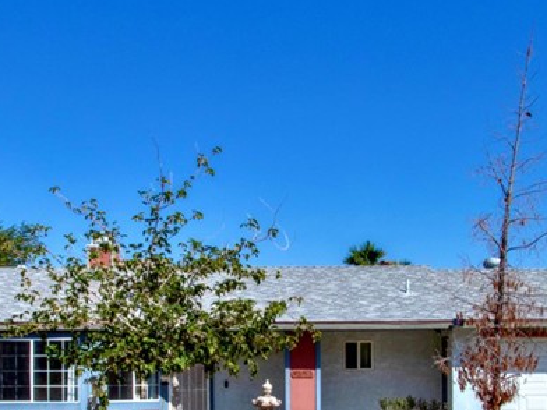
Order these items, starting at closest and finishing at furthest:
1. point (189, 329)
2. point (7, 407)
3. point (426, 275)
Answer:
point (189, 329) → point (7, 407) → point (426, 275)

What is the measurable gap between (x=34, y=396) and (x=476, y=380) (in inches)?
370

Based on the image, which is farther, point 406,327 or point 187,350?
point 406,327

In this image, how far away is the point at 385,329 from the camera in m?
19.9

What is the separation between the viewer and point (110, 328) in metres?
13.8

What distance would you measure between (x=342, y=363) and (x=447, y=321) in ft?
8.63

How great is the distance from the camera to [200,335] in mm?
13787

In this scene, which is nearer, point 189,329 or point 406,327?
point 189,329

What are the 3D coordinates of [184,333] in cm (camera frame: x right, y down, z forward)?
(-130, 190, 1378)

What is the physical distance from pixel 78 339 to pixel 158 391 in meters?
4.99

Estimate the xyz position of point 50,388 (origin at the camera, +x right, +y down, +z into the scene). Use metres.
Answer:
(-4.42, 3.66, 18.54)

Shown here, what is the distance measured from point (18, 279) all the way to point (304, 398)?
281 inches

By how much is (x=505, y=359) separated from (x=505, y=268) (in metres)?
1.38

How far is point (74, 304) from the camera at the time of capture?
13.9 metres

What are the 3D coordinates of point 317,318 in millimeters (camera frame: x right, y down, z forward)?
(898, 2343, 19323)

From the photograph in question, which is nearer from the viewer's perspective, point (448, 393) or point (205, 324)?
point (205, 324)

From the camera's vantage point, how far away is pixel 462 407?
1930cm

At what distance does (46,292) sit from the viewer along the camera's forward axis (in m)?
20.8

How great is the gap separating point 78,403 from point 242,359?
17.6ft

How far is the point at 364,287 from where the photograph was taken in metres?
21.8

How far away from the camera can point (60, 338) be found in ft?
59.9

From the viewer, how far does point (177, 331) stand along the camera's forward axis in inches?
544

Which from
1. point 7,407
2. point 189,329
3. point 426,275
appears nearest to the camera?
point 189,329
